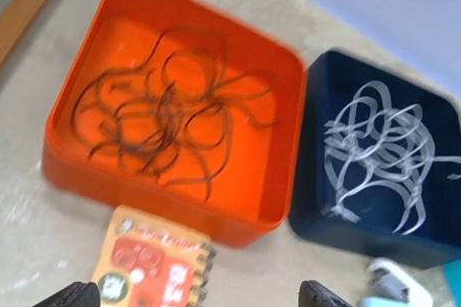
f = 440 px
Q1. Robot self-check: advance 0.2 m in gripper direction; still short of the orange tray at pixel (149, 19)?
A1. Yep

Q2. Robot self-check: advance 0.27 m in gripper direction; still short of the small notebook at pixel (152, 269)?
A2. Nope

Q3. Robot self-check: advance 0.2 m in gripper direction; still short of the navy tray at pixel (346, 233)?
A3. Nope

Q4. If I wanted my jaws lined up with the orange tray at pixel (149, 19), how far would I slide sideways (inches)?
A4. Left: 2.2 in

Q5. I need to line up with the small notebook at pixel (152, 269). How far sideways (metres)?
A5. Left: 0.043 m

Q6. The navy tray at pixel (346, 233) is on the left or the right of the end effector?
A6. Right

